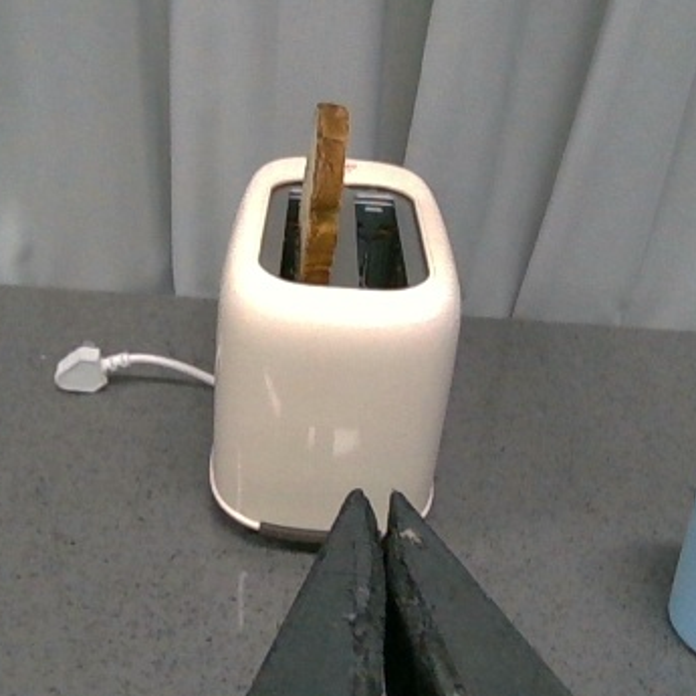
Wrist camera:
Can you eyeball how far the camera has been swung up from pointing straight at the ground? ~58°
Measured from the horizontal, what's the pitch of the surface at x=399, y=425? ~88°
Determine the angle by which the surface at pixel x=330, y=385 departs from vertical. ~1°
